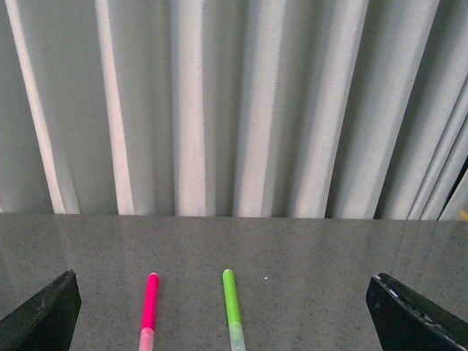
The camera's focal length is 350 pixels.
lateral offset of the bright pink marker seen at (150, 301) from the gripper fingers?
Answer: 57 mm to the left, roughly.
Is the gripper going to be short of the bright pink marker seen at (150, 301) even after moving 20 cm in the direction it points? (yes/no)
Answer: yes
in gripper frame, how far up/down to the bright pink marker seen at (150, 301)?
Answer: Shift 266 mm down.
